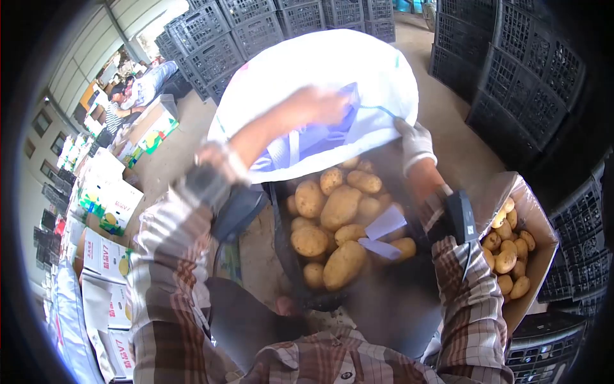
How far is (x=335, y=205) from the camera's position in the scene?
532 mm

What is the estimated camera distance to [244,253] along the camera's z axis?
2.752 ft

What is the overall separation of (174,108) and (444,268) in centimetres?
207.9

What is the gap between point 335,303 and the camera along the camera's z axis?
1.434 ft

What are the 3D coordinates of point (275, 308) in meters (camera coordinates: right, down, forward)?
(-0.161, 0.403, 0.668)

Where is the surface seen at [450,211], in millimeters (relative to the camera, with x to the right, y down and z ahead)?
(179, 10, 222)

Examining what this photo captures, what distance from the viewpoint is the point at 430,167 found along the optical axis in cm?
27.2

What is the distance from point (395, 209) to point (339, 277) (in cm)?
21.7

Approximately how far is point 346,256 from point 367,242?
6.2cm

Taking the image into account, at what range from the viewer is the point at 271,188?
57.1 cm

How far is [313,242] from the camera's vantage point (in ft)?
1.586

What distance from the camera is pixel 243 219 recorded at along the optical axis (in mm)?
196

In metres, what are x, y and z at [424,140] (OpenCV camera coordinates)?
(0.180, -0.108, 0.286)

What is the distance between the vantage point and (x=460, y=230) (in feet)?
0.667

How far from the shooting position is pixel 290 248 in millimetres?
497

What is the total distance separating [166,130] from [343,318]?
2.033 metres

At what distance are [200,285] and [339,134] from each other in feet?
1.462

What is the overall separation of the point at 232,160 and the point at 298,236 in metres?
0.338
